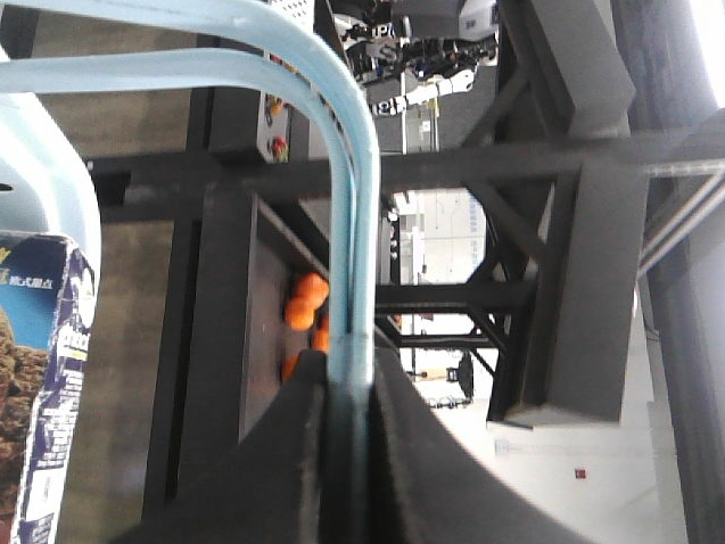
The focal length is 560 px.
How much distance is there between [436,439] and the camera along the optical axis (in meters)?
0.086

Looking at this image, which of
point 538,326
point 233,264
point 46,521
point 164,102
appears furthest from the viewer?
point 164,102

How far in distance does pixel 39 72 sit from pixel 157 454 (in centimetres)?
96.2

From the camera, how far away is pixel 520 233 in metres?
0.920

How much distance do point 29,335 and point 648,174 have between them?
0.909 metres

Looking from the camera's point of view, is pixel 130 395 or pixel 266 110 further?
pixel 266 110

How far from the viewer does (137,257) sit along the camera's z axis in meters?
1.106

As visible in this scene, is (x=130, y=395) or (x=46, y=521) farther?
(x=130, y=395)

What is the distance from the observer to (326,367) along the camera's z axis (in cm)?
10.7

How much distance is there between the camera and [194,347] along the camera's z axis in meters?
0.993

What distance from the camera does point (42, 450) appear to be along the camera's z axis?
0.213 m

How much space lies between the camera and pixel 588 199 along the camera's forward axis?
906 mm

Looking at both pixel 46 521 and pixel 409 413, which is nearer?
pixel 409 413

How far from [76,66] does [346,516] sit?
12.5 cm

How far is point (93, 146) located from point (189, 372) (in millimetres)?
586

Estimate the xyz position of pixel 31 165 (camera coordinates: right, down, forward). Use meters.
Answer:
(-0.130, -0.042, 0.218)

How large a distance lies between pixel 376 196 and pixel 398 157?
92.3 centimetres

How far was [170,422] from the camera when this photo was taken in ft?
3.277

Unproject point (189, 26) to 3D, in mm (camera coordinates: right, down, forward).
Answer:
(-34, -48, 108)

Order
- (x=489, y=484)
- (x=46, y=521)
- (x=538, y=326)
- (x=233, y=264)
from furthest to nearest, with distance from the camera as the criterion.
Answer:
(x=233, y=264) > (x=538, y=326) > (x=46, y=521) > (x=489, y=484)

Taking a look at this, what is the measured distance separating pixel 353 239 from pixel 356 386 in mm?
28

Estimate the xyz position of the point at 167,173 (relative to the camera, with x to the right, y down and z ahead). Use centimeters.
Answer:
(-40.0, -20.3, 114.9)

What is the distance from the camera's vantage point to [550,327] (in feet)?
2.901
